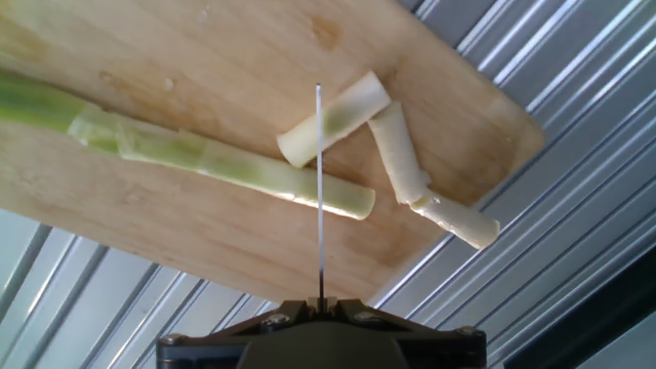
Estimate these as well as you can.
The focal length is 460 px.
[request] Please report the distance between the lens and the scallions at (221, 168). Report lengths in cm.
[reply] 28 cm
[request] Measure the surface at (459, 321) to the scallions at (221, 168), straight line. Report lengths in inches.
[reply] 12 in
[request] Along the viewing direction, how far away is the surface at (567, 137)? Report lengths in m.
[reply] 0.35 m
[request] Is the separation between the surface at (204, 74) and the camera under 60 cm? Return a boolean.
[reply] True
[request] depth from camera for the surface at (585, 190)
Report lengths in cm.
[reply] 39 cm
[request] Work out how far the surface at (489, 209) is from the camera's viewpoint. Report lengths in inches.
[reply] 15 in
